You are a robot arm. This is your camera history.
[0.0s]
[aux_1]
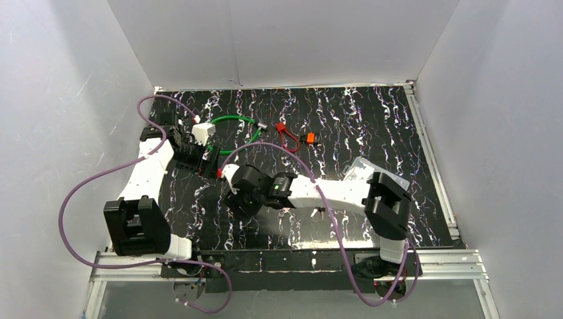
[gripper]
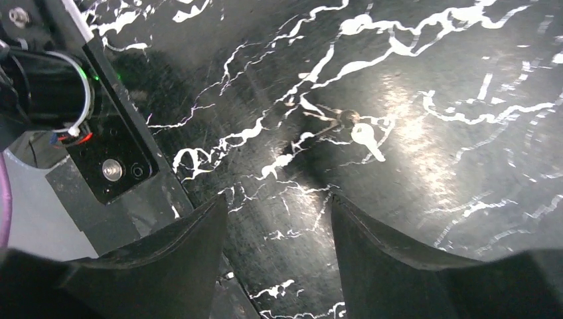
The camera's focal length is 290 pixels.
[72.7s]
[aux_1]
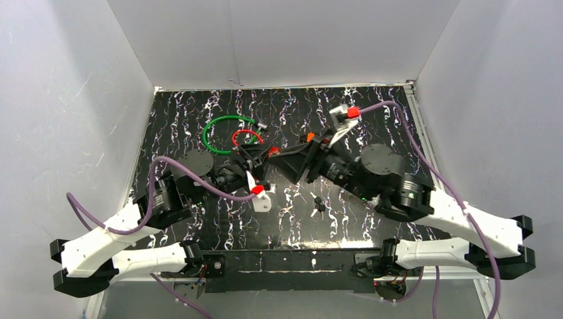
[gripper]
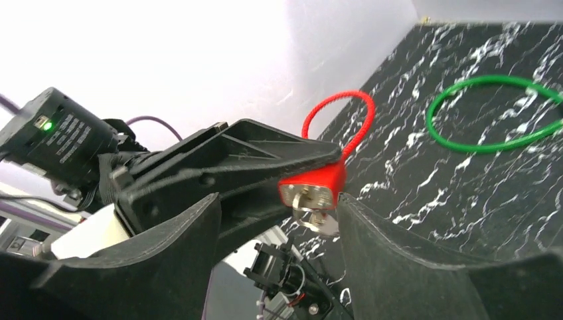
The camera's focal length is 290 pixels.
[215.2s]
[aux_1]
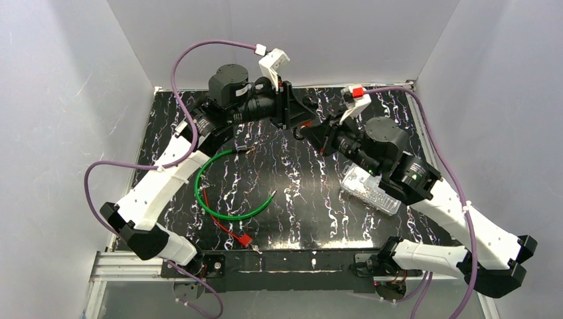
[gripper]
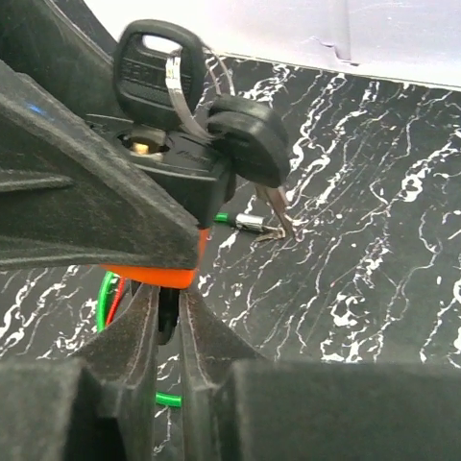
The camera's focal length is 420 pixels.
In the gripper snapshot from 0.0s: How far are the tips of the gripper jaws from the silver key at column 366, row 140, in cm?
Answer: 9.8
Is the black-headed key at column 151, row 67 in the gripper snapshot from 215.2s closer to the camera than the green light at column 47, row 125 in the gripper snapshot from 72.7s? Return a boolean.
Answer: True
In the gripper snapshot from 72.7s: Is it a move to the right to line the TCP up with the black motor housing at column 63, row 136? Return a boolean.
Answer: False
